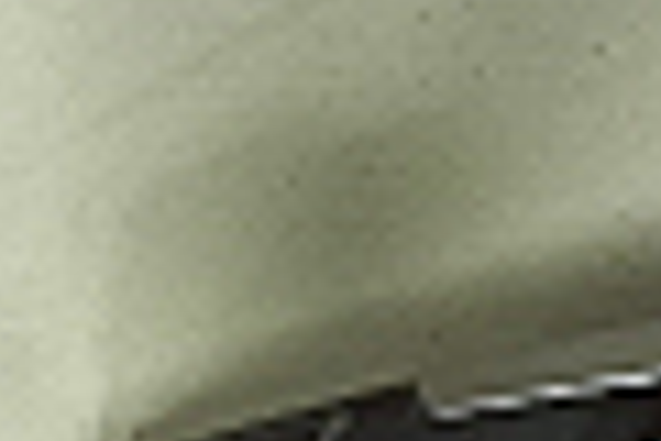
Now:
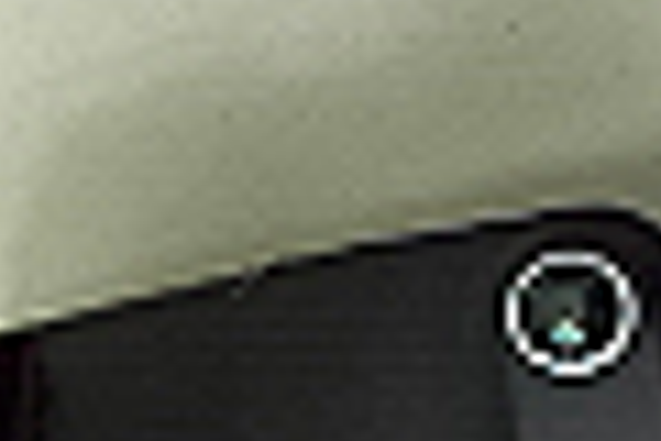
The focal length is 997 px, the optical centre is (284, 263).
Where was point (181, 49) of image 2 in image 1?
[235, 111]
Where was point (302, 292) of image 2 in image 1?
out of view
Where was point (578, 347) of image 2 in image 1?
out of view
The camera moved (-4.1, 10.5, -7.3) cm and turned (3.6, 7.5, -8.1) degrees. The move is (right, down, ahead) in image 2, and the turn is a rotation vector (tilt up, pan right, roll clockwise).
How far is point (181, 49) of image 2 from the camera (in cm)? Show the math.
In image 1: (235, 111)
Lens distortion: small
With the camera's turn undone = (235, 111) rotated by (-3.6, -7.5, 8.1) degrees = (122, 158)
Disparity in y = 158 - 49 = 109 px
Pixels from centre = 158 - 263 = -105 px
Depth = (focal length * move down - pixels from centre * move ahead) / disparity = (997 * 10.5 - (-105) * (-7.3)) / 109 = (10468.5 - 766.5) / 109 = 9702 / 109 = 89.0 cm
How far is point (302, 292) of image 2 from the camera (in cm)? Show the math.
In image 1: out of view, so can't triangulate
Depth by eye ≈ 49.7 cm
